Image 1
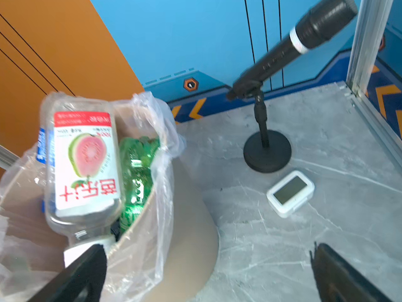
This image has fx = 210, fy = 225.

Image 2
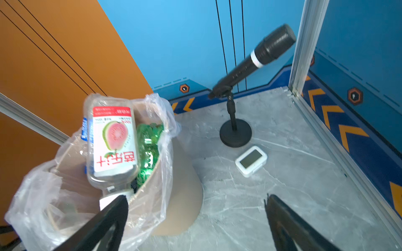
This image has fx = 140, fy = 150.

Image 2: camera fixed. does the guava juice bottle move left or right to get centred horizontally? Right
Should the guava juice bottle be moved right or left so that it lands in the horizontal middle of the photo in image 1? Right
